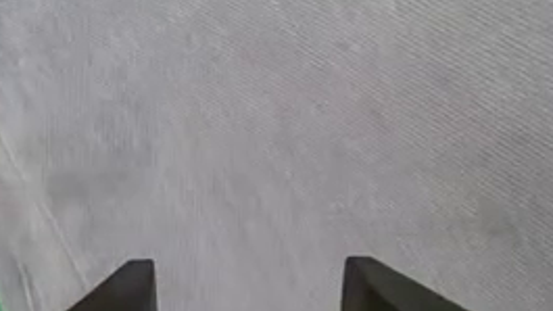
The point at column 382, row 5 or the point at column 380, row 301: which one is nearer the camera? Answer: The point at column 380, row 301.
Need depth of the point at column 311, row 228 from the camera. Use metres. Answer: 0.187 m.
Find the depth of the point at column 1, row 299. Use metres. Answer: 0.222 m.
